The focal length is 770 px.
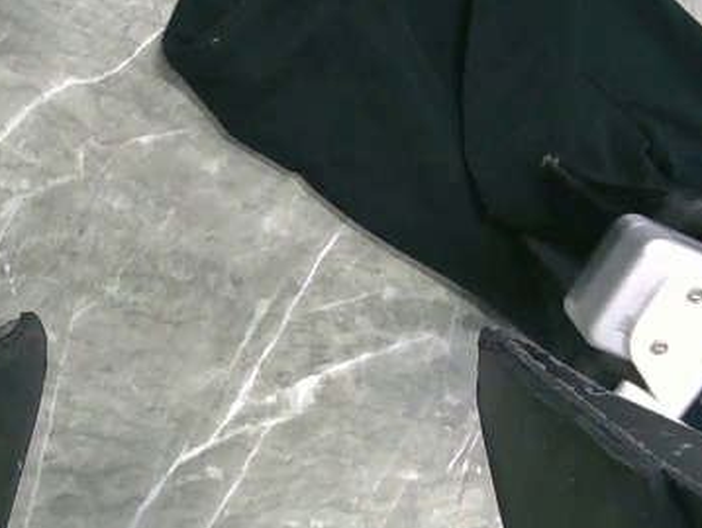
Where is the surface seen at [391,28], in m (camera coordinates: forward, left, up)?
(0.379, -0.019, 0.116)

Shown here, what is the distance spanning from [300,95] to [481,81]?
0.112m

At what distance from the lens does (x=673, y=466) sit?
85 millimetres

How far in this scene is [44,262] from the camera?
11.17 inches

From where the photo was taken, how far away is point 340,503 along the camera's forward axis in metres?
0.362

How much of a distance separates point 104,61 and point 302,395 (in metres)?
0.168

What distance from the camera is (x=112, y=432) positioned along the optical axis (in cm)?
29.8

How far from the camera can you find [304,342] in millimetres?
353

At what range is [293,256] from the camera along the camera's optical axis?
0.351m

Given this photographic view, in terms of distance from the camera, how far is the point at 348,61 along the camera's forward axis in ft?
1.190

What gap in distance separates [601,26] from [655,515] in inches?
17.99

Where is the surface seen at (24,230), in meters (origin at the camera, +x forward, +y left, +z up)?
(0.279, 0.123, 0.013)

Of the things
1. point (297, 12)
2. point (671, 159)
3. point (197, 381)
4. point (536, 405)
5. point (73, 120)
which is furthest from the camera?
point (671, 159)

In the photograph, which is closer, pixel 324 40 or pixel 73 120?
pixel 73 120

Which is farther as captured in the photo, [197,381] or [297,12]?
[297,12]

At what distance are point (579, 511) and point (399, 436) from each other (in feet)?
0.951

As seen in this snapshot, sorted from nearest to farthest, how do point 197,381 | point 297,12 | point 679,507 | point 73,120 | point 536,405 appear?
point 679,507 < point 536,405 < point 73,120 < point 197,381 < point 297,12

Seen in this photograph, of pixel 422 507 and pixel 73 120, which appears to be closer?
pixel 73 120

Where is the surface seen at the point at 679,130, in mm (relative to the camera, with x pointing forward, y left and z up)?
(529, -219, 90)

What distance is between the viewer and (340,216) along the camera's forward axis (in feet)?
1.207

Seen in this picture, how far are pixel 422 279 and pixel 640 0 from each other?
0.838 ft

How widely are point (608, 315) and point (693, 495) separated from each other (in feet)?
0.595

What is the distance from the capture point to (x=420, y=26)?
1.286ft
